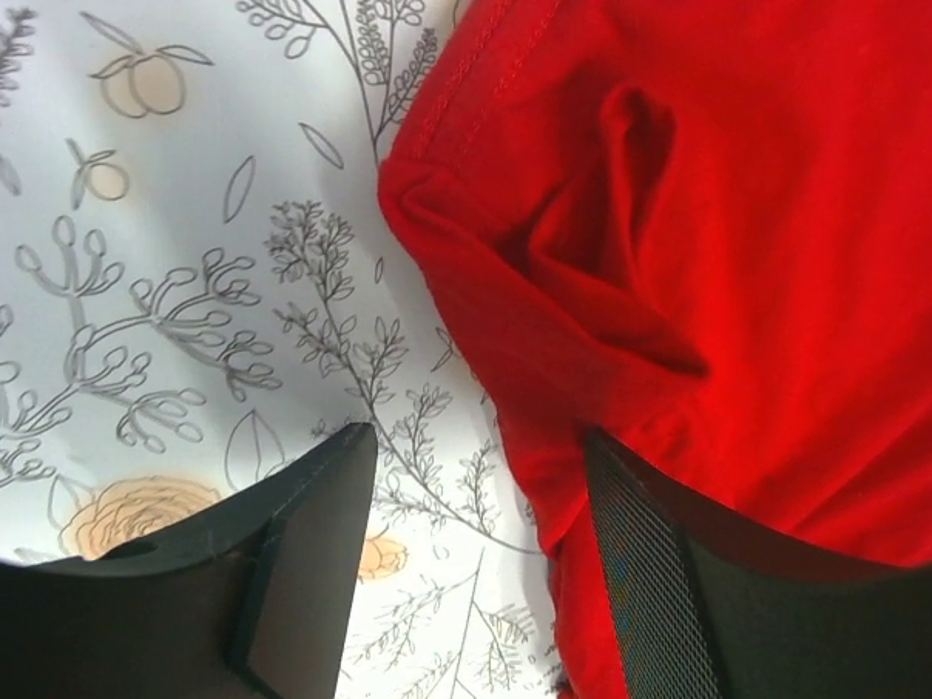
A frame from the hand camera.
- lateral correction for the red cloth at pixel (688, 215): right: 5.0 centimeters
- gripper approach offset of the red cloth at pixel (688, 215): 3.7 centimeters
